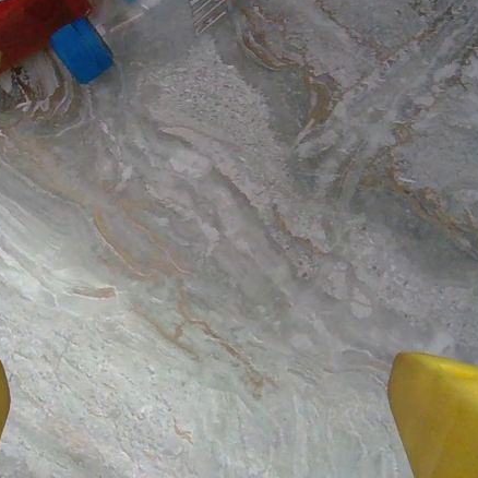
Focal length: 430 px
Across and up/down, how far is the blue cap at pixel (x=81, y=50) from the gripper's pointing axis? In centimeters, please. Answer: Go 6.0 cm to the left and 5.6 cm up.
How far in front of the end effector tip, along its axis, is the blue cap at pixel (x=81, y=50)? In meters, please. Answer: Around 0.171 m forward.
